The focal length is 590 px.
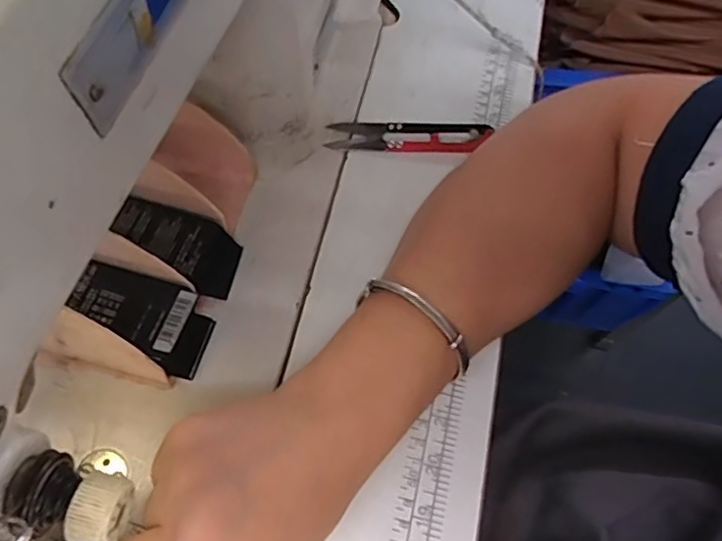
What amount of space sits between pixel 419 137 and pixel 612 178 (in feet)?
0.41

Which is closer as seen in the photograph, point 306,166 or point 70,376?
point 70,376

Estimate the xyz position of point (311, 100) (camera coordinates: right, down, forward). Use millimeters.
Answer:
(-32, -108, 377)

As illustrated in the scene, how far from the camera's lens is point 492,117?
401 mm

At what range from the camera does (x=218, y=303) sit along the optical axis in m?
0.33

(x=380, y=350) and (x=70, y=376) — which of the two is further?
(x=70, y=376)

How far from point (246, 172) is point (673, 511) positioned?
38.1 centimetres

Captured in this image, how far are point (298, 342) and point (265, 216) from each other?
0.08 metres

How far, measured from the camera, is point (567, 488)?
17.28 inches

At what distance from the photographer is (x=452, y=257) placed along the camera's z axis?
0.29 meters

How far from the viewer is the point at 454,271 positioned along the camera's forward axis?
0.933 feet

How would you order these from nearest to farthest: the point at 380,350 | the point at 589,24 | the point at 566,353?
the point at 380,350
the point at 589,24
the point at 566,353

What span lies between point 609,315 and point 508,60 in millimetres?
604

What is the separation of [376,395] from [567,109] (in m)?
0.18

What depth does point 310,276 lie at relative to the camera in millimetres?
340

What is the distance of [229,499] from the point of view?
219 mm

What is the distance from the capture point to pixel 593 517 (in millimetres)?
418

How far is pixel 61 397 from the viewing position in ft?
0.99

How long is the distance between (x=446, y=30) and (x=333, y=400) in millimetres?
293

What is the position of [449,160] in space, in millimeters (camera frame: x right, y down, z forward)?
(55, -70, 380)

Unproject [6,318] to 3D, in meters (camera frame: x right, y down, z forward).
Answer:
(-0.087, 0.012, 0.140)

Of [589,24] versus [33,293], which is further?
[589,24]

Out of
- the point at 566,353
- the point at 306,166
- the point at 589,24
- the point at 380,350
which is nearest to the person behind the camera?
the point at 380,350
